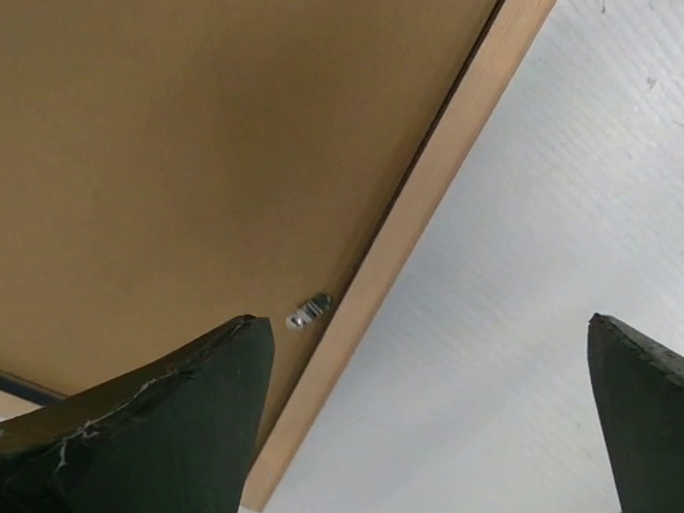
From this vantage point, how far off is the spot at 259,266?
=> About 0.266 m
which is nearer, the spot at 404,315 or the spot at 162,26
=> The spot at 162,26
How far away does the backing board at 124,104 sit from the point where this was shot?
=> About 0.245 m
What's the distance to the spot at 80,220 from the camera position?
=> About 0.270 m
How far does the camera sit from the small metal clip at 310,311?
=> About 0.269 m
Range to the spot at 568,481?
=> About 0.297 m
Between the backing board at 124,104 and the small metal clip at 310,311, what's the distance?
=> About 0.114 m
What depth does the camera see the spot at 93,178 at?
=> About 0.261 m
